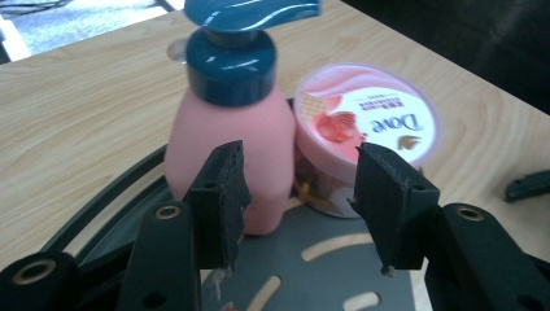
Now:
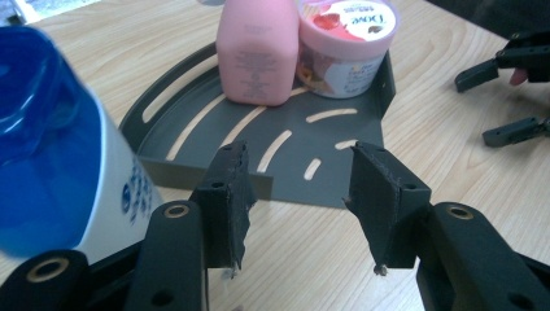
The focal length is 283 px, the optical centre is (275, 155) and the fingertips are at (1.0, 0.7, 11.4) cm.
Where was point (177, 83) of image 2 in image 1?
[113, 205]
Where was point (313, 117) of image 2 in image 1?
[311, 251]
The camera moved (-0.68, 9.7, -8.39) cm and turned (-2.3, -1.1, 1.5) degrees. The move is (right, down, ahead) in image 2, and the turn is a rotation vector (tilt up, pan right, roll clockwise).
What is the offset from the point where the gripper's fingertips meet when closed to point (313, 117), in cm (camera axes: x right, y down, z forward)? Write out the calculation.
In image 1: (311, 251)
Lens distortion: small
Without the rotation = (311, 251) rotated by (2.3, 1.1, -1.5) degrees = (318, 238)
Shift in y = 238 - 117 = 121 px
Pixels from centre = 238 - 155 = 83 px
Depth = (focal length · move down - pixels from centre · move ahead) / shift = (283 · 9.7 - 83 · (-8.39)) / 121 = (2745.1 - (-696.37)) / 121 = 3441.47 / 121 = 28.4 cm
Right of the camera = (x - centre x) · depth / focal length = (313 - 275) · 28.4 / 283 = 3.8 cm
Down from the camera = (y - centre y) · depth / focal length = (117 - 155) · 28.4 / 283 = -3.8 cm
Offset = (right, down, depth) - fingertips = (3.8, -3.8, 28.4) - (1.0, 0.7, 11.4) = (2.8, -4.5, 17.0) cm
Between the fingers? no
